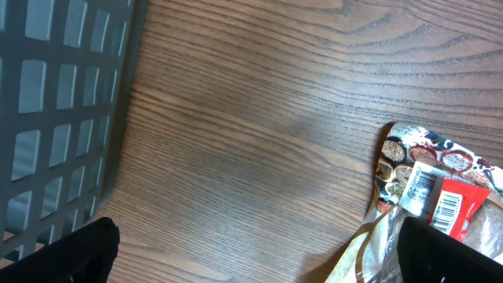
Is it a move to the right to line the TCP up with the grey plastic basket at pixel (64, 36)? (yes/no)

No

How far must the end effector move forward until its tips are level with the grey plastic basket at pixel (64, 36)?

The grey plastic basket at pixel (64, 36) is 74 mm ahead.

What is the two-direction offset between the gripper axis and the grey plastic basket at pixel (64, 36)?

In the end effector's frame, pointing the fingers straight at the grey plastic basket at pixel (64, 36) calls for a shift of 99 mm to the left and 64 mm up.

